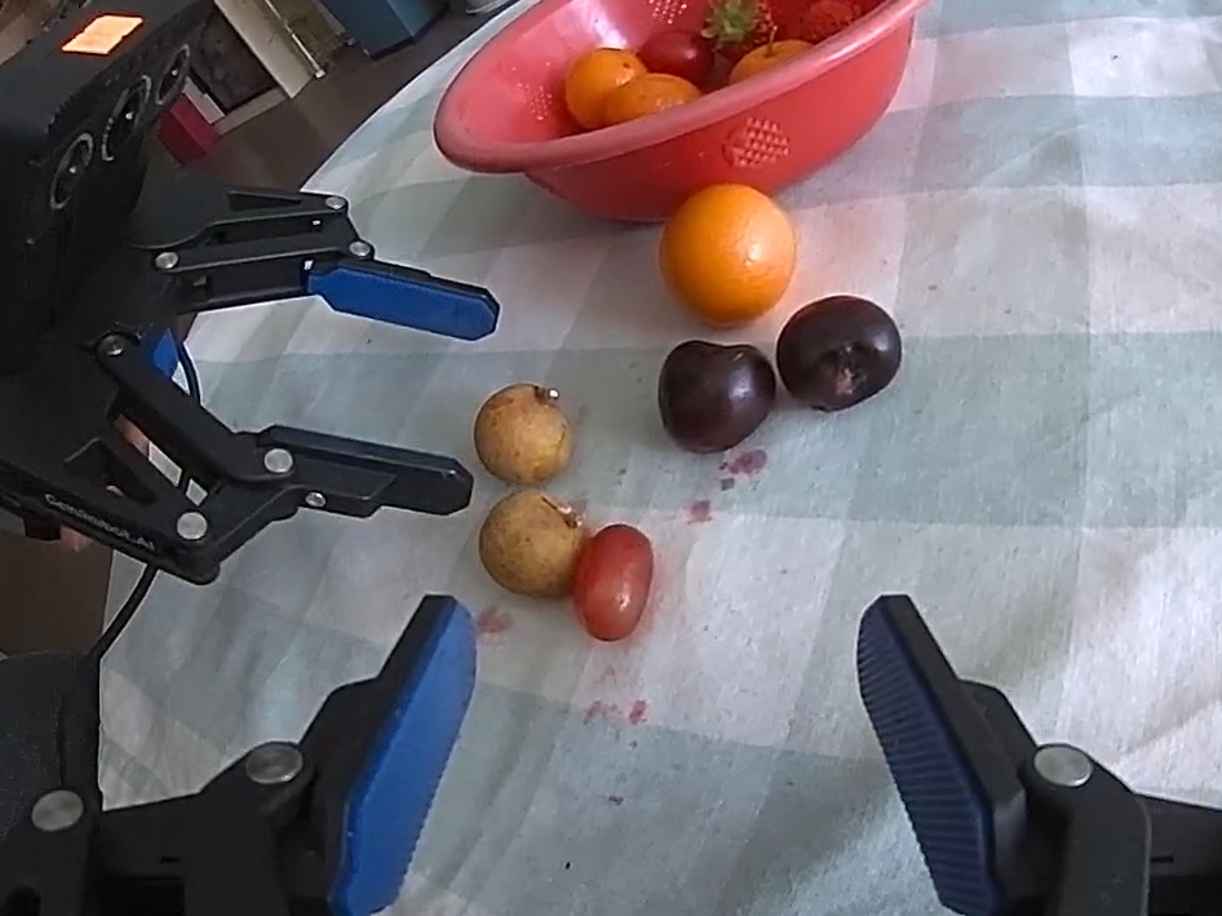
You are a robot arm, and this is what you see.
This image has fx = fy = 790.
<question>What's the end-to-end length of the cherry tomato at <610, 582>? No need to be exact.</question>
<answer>~0.03 meters.</answer>
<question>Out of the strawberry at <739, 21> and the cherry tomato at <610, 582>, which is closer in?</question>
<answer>The cherry tomato.</answer>
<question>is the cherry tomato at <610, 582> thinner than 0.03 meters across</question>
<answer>Yes.</answer>
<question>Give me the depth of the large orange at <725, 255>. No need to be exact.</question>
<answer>~0.21 meters.</answer>
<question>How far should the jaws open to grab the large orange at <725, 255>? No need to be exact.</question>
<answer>~0.04 meters.</answer>
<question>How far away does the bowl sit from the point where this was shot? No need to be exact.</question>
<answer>~0.21 meters.</answer>
